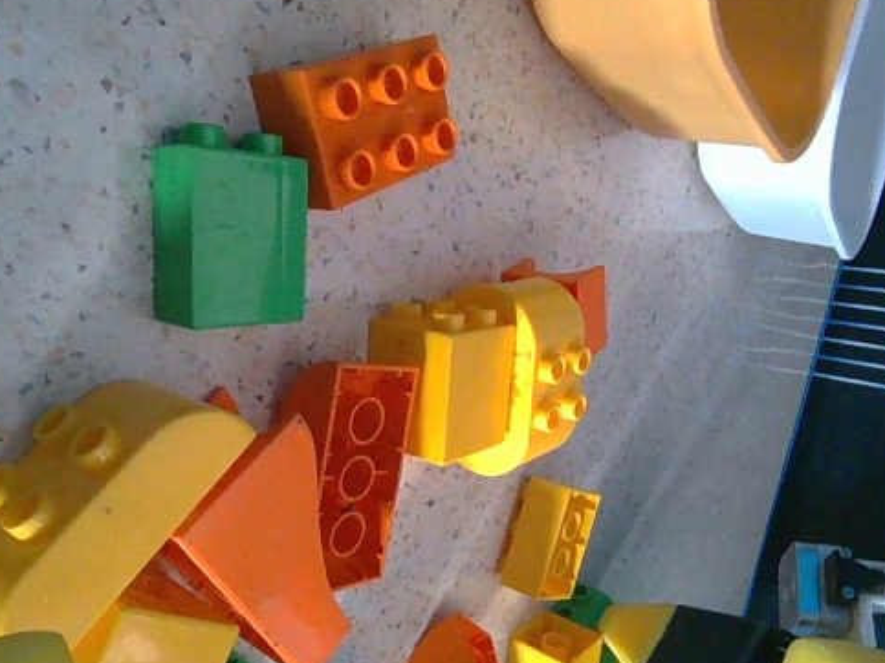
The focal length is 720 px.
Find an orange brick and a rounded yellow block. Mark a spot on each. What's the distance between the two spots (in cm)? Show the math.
Orange brick: at (367, 118), depth ≈ 17.0 cm
Rounded yellow block: at (61, 526), depth ≈ 12.5 cm
Gap across the image ≈ 10.4 cm
Depth gap = 17.0 - 12.5 = 4.5 cm
Total distance = √(gap across the image² + depth gap²) = √(10.4² + 4.5²) = 11.3 cm
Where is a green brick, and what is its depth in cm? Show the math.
Location: (228, 206)
Edge pixels: (229, 147), (229, 325)
Size in pixels = 325 - 147 = 178 px
Physical size ≈ 3.8 cm
Depth = focal length × physical size / size in pixels = 720 × 3.8 / 178 = 15.4 cm
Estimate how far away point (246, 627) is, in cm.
16.8
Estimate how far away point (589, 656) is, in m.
0.324
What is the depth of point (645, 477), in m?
0.412
